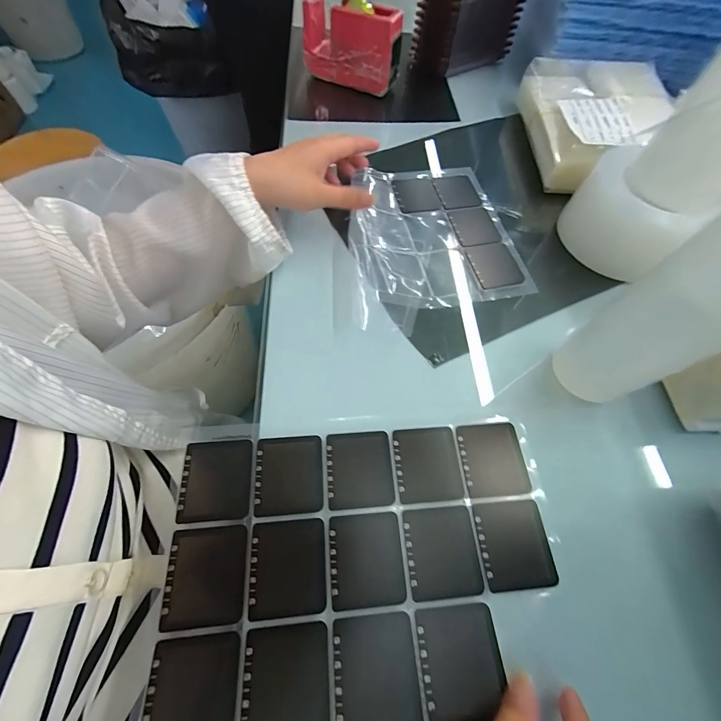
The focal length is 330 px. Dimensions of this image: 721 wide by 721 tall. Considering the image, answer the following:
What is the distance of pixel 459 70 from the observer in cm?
52.2

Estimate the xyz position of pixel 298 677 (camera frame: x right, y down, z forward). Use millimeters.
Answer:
(-37, 188, 196)

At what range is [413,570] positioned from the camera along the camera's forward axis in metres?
0.225

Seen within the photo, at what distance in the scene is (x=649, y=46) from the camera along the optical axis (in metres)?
0.446

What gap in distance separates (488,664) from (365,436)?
158 millimetres

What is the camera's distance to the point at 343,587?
0.717ft

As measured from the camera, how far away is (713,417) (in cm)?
25.9

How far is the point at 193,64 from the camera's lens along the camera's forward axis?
0.969 meters

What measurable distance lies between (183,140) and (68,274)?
1.271m

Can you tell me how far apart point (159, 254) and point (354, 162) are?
0.240 m

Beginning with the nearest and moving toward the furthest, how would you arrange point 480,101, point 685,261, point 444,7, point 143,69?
1. point 685,261
2. point 444,7
3. point 480,101
4. point 143,69

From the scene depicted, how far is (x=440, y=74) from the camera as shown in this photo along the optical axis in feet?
1.706

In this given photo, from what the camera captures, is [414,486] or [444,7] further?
[444,7]

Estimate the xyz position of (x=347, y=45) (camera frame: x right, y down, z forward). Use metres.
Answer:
(-0.018, -0.426, 0.444)

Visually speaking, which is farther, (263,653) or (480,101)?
(480,101)

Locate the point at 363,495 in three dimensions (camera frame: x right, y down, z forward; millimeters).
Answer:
(2, 101, 245)

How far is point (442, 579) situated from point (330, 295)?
0.915 feet

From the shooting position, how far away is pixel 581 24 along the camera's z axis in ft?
1.429

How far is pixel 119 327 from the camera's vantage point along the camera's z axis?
12.80 inches

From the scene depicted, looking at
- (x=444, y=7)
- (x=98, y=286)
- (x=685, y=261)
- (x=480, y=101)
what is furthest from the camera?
(x=480, y=101)

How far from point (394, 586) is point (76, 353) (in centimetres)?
30.4

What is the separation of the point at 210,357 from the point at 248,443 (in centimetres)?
47.6
